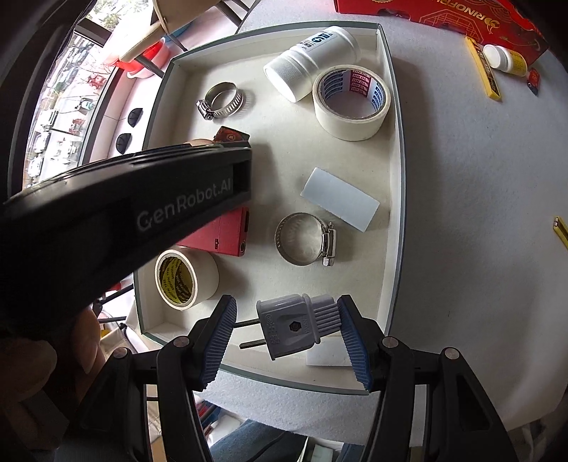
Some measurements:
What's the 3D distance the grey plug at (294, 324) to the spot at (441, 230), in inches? 4.8 in
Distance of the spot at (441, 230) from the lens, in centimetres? 13.0 cm
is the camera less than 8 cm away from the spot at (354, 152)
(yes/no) No
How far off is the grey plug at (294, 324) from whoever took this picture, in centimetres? 10.0 cm
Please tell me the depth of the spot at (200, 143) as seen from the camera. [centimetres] 14.5 cm
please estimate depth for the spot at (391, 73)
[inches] 3.9 in
